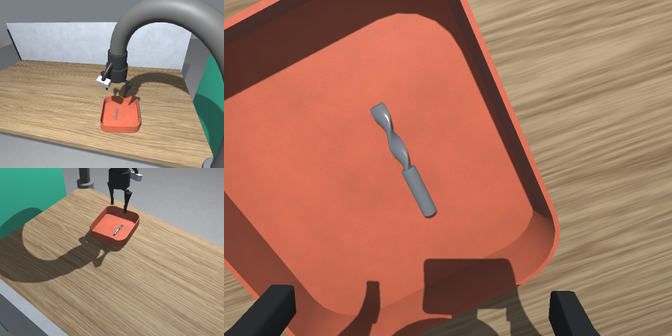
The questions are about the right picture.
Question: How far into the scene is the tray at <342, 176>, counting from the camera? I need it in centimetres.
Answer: Maybe 22.4 centimetres.

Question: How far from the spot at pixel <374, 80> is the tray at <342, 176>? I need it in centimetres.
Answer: approx 6.1 centimetres

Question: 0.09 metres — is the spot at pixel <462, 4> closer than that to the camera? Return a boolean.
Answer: false

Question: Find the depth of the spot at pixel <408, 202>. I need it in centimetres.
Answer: 23.5 centimetres from the camera.

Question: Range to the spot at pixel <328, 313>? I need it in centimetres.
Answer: 25.2 centimetres, roughly.

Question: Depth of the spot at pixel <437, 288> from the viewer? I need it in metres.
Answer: About 0.251 metres.

